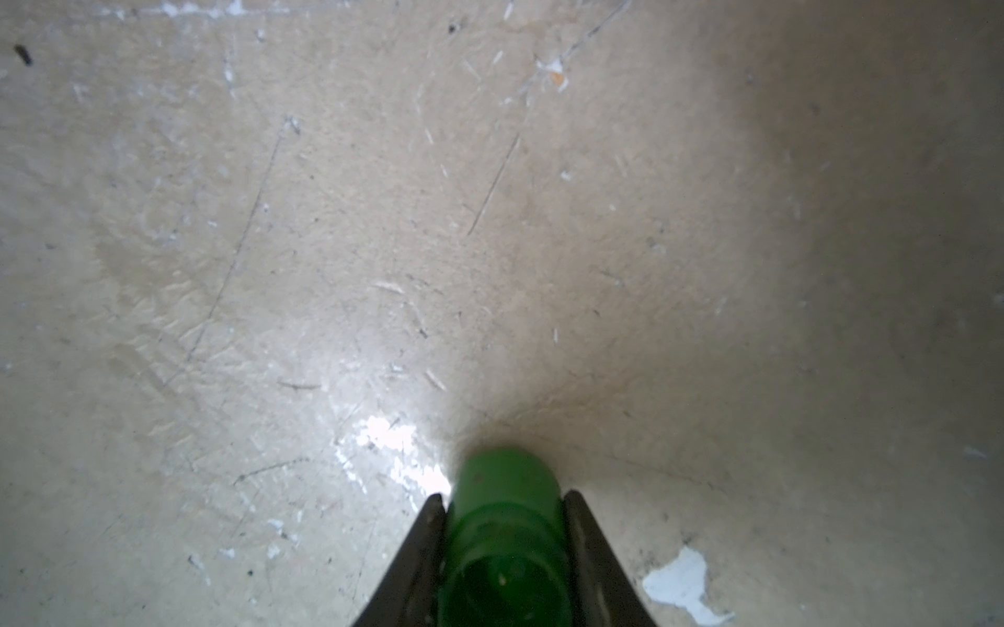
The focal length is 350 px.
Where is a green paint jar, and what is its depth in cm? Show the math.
Position in the image: (503, 580)
Endpoints: (446, 537), (565, 537)
Size in the image = 565 − 446 = 119 px
True size ≈ 2.6 cm
Distance from the camera = focal length × true size / size in the image = 350 × 2.6 / 119 = 7.6 cm
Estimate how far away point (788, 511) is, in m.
0.10
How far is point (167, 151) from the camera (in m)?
0.09
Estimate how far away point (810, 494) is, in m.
0.10
